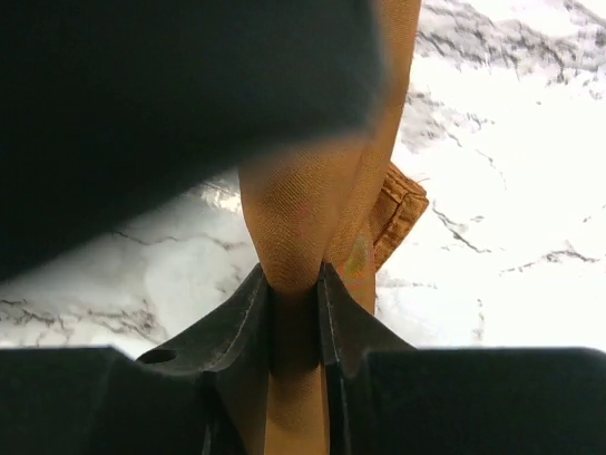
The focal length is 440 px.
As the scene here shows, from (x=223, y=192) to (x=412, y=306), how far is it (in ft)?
0.28

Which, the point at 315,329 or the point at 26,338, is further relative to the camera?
the point at 26,338

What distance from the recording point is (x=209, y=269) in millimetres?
172

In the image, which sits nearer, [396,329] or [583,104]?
[583,104]

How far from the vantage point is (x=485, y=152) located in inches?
6.08

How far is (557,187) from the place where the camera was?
6.19 inches

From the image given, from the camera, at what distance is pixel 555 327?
0.17m

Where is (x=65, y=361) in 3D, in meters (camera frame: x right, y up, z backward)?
(-0.019, -0.010, -0.035)

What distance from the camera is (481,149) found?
0.15m

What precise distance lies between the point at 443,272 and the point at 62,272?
0.15 metres

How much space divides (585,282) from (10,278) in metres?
0.23

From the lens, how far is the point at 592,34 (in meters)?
0.14

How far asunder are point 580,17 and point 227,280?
155 millimetres

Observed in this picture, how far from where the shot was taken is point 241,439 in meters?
0.08

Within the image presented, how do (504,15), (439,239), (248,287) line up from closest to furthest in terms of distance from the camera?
(248,287) → (504,15) → (439,239)

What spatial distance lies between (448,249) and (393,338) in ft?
0.30

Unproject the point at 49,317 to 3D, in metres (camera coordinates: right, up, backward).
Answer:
(-0.104, -0.037, -0.181)

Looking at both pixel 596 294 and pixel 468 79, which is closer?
pixel 468 79

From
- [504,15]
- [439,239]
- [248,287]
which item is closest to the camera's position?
[248,287]

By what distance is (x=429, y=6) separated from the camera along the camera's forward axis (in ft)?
0.46

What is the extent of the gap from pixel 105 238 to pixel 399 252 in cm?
11.3

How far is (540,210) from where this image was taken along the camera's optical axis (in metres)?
0.16

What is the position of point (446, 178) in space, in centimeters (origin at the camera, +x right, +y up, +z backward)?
(5.2, 1.8, -15.8)
